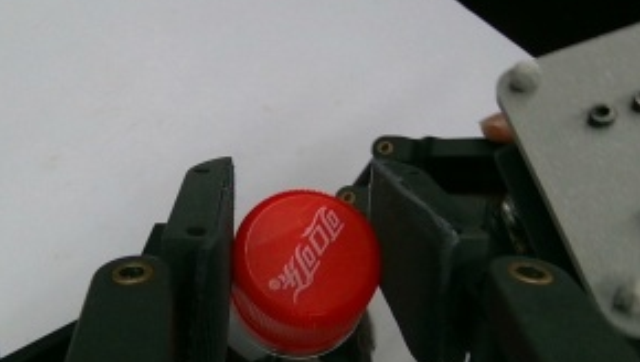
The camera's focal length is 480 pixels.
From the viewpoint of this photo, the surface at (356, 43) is 0.415 m away.
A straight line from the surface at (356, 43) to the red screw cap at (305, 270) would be 0.348 m long.
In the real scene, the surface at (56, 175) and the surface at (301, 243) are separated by 0.247 m, point to point.
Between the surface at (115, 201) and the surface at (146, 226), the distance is 0.025 m.
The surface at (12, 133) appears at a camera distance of 0.289 m.
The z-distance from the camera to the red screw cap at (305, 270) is 0.096 m.
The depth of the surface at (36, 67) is 0.317 m.
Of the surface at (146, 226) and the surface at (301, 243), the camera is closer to the surface at (301, 243).
